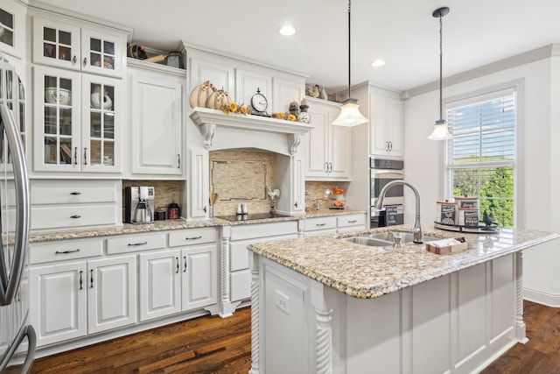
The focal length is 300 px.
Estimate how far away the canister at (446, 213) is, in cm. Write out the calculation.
Edge pixels: (446, 200), (446, 225)
Real size: about 19.8 cm
Size in the image = 225 - 200 = 25 px
Depth = focal length * real size / size in the image = 300 * 19.8 / 25 = 237.6 cm
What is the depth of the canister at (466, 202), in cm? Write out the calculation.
Edge pixels: (454, 200), (479, 201)
Real size: about 19.0 cm
Size in the image = sqrt((479 - 454)^2 + (201 - 200)^2) = 25 px
Depth = focal length * real size / size in the image = 300 * 19.0 / 25 = 228.0 cm
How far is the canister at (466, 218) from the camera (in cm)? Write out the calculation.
Edge pixels: (457, 218), (478, 218)
Real size: about 16.6 cm
Size in the image = 478 - 457 = 21 px
Depth = focal length * real size / size in the image = 300 * 16.6 / 21 = 237.1 cm
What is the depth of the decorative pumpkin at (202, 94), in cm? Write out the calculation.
Edge pixels: (191, 91), (216, 91)
Real size: about 25.2 cm
Size in the image = 216 - 191 = 25 px
Depth = focal length * real size / size in the image = 300 * 25.2 / 25 = 302.4 cm
